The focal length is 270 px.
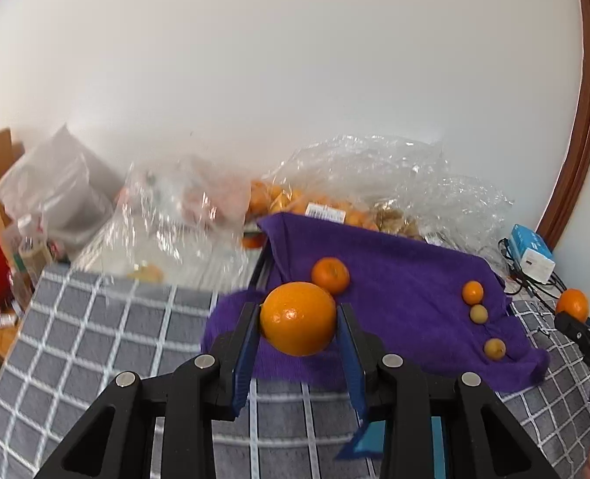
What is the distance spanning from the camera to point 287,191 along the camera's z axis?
1.285 feet

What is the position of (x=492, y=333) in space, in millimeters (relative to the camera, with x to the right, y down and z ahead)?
(247, 117, 253)

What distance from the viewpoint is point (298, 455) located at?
144 millimetres

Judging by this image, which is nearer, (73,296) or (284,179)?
(73,296)

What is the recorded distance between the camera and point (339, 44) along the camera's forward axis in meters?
0.339

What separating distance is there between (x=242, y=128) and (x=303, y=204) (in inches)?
6.76

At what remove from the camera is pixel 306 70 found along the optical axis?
36.6cm

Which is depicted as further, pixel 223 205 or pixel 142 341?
pixel 223 205

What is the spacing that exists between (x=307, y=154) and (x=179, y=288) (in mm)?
257

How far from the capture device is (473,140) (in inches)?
16.19

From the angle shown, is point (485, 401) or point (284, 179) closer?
point (485, 401)

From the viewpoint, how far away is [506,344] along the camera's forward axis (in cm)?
22.9

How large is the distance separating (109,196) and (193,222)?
0.345 metres

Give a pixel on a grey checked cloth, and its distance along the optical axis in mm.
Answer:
[97,332], 185 mm

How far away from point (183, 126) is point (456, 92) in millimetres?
492

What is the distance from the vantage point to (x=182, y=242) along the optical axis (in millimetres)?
282

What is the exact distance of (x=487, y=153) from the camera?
422mm

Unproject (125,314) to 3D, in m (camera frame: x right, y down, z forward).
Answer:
(-0.159, 0.070, 0.208)
